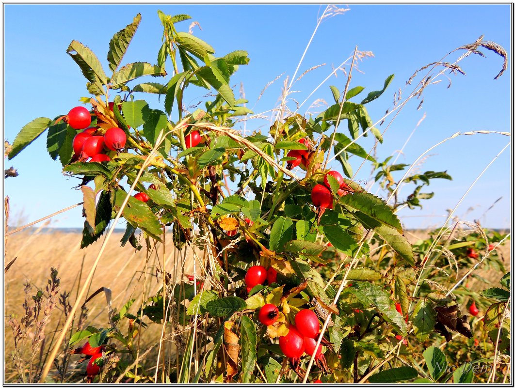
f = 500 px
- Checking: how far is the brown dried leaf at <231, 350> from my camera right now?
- about 30.8 centimetres
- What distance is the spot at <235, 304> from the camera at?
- about 29.3 centimetres
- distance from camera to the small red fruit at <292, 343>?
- about 28.6 centimetres
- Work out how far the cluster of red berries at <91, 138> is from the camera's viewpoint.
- about 29.3 centimetres
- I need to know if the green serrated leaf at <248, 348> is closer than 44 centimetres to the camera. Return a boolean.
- true
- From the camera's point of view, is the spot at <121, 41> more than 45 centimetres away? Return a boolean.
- false
